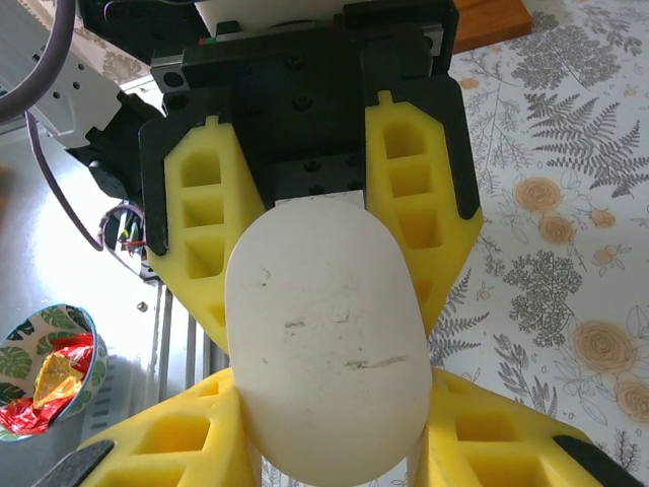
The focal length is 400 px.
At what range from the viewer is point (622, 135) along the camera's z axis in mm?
384

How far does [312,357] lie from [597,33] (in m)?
0.563

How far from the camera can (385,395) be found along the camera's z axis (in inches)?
3.03

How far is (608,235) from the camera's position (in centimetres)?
33.9

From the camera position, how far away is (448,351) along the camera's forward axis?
1.074 ft

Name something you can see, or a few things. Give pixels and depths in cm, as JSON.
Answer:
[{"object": "case", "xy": [325, 336], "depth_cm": 7.9}]

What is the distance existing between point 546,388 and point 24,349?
18.85 inches

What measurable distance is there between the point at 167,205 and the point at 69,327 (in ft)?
1.257

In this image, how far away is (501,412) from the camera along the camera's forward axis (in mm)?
71

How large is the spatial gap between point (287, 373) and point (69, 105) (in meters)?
0.361

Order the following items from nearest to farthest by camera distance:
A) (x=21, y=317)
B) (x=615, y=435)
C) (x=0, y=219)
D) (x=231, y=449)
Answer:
(x=231, y=449), (x=615, y=435), (x=21, y=317), (x=0, y=219)

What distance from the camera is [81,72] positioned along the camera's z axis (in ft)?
1.101

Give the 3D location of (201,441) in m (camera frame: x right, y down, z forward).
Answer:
(-0.020, 0.032, 0.064)

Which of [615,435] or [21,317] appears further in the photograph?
[21,317]

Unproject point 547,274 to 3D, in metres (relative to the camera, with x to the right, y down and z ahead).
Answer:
(0.188, 0.027, 0.337)

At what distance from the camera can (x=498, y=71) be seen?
47.0 cm

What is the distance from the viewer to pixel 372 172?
101mm
